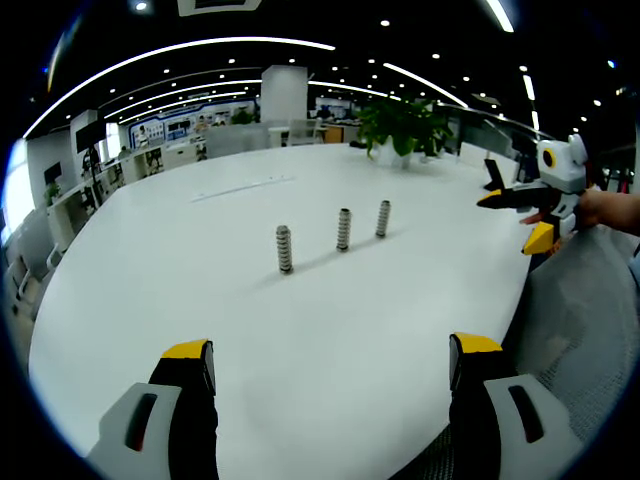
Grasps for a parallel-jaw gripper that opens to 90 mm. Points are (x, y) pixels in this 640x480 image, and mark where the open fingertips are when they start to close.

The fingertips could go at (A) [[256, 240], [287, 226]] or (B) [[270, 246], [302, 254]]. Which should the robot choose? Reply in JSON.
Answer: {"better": "B", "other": "misses"}

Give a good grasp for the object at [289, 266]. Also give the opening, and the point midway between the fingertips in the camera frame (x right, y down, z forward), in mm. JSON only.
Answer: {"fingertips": [[266, 264], [302, 241]], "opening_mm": 58, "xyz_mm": [-50, 11, 234]}

